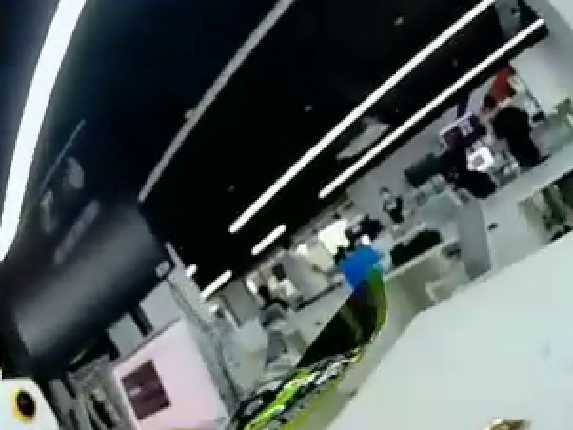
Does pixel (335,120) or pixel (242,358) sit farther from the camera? pixel (335,120)
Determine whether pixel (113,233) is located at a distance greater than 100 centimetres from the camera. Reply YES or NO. NO
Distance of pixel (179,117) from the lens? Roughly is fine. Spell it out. three hundred twenty-nine centimetres
